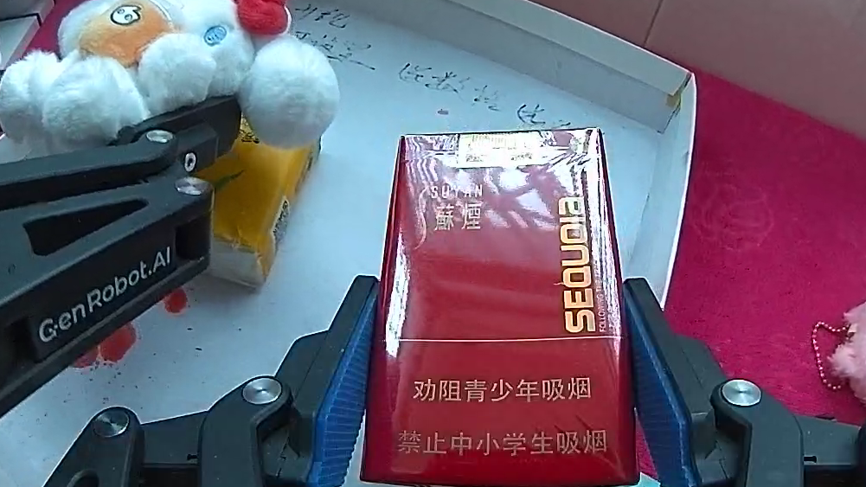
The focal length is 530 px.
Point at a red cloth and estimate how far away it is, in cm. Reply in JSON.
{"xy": [805, 218], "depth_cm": 26.1}
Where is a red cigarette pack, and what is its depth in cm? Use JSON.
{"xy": [502, 355], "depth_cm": 9.8}
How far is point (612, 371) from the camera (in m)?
0.094
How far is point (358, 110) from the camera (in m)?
0.251
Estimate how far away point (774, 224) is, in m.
0.254
